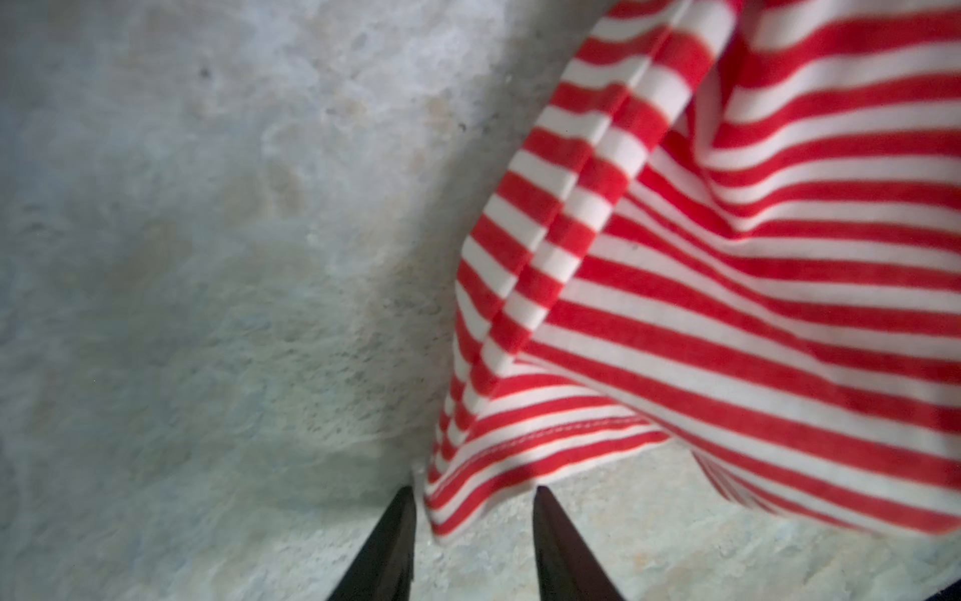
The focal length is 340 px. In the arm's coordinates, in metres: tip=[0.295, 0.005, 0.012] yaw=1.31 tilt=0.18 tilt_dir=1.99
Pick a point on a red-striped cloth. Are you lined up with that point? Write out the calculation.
Red-striped cloth: at (708, 274)
Going straight down, the gripper lands at: (471, 503)
Gap right in the image ≈ 0.045 m
Gap up in the image ≈ 0.063 m
Image right, in the arm's axes = (cos(yaw), sin(yaw)) = (cos(1.31), sin(1.31)) = (0.258, 0.966)
Image up, in the arm's axes = (-sin(yaw), cos(yaw)) = (-0.966, 0.258)
Move = gap right * image right + gap up * image up = 0.045 * (0.258, 0.966) + 0.063 * (-0.966, 0.258) = (-0.049, 0.060) m
New position = tip + move = (0.295, 0.005) + (-0.049, 0.060) = (0.246, 0.065) m
Distance to move = sqrt((-0.049)^2 + 0.060^2) = 0.077 m
Lined up (within 0.02 m)? 0.077 >= 0.02, so no
